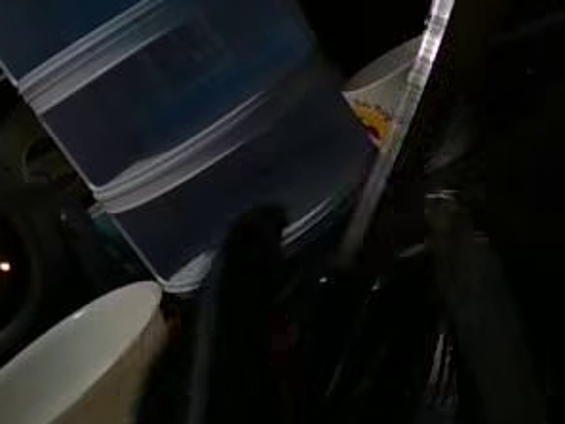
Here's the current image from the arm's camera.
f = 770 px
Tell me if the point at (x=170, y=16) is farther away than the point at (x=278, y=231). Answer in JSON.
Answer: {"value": true}
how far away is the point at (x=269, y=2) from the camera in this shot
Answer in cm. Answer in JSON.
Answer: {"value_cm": 59.5}
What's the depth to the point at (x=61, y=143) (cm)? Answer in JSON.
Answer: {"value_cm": 60.0}
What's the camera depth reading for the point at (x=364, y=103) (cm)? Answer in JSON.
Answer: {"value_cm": 54.7}
